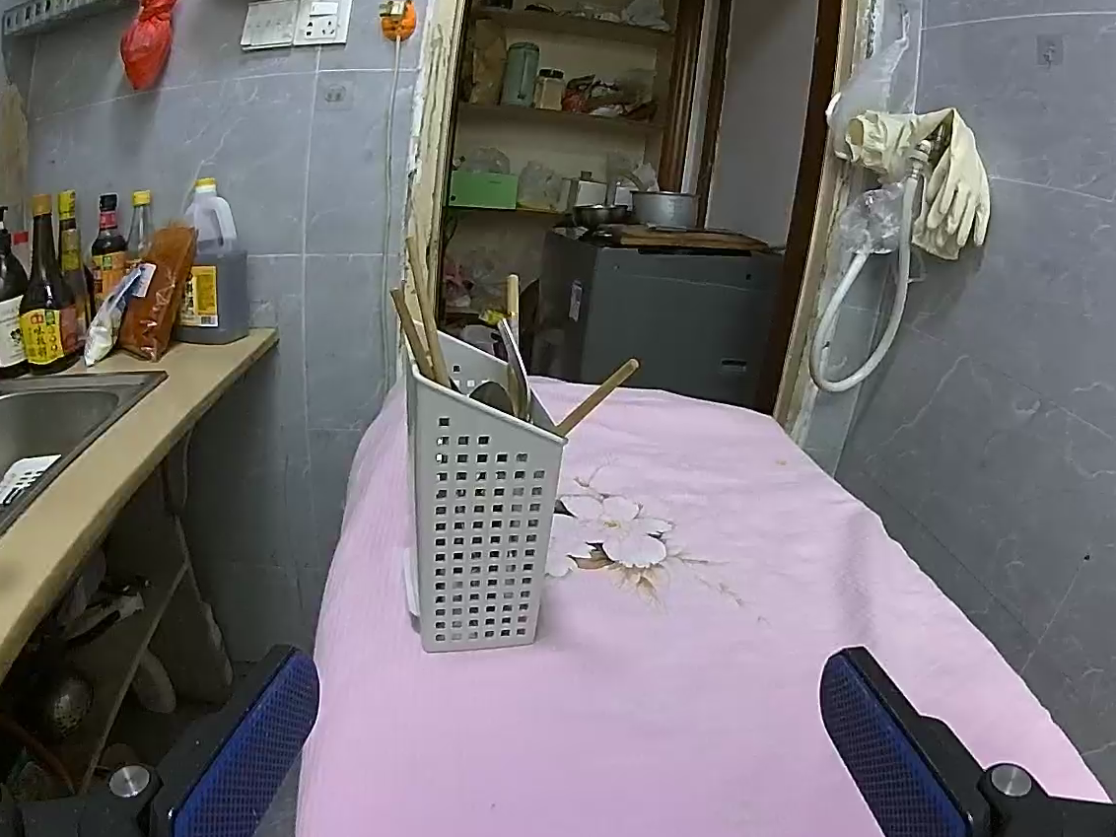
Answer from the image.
Prompt: How far off is the white perforated utensil holder @ (483, 470) from whoever took this picture? (Unit: millimeters)
Response: 290

Prompt: The white perforated utensil holder @ (483, 470): how long? (Unit: millimeters)
Response: 182

Prompt: open gripper how much for the white perforated utensil holder @ (483, 470)? (Unit: millimeters)
Response: 71

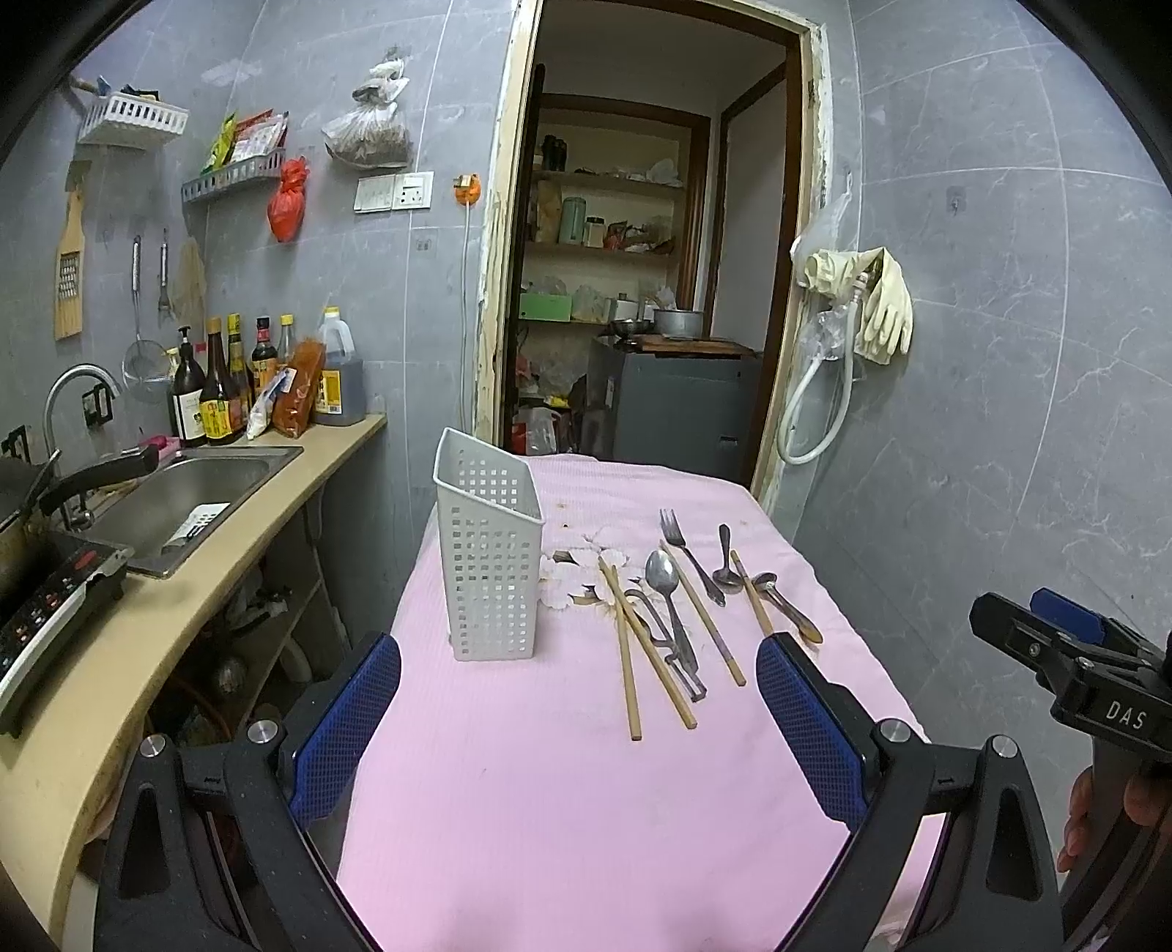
Prompt: How far off is the long chopstick @ (734, 669) from whoever took this picture? (Unit: millimeters)
Response: 372

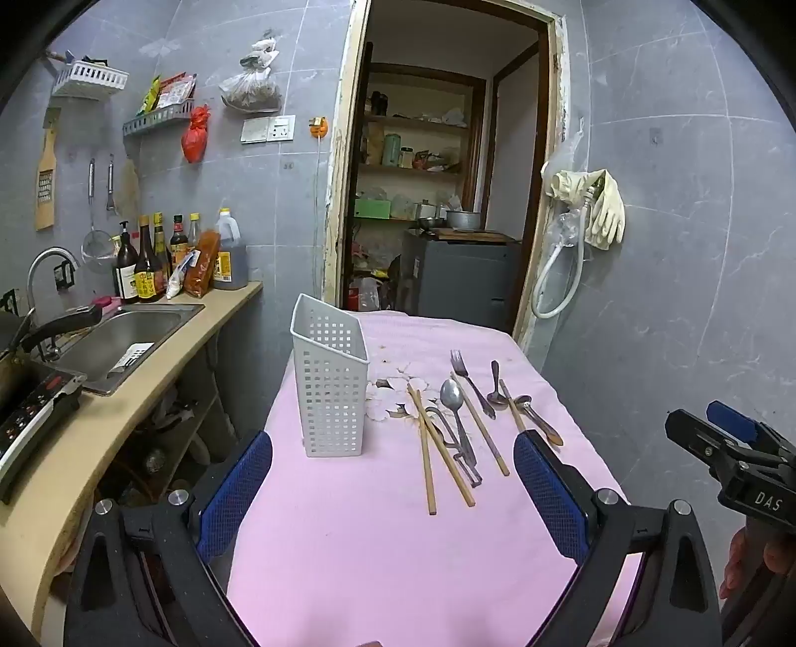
Prompt: How far off is the wooden chopstick @ (416, 396) from whoever took this picture? (Unit: millimeters)
Response: 475

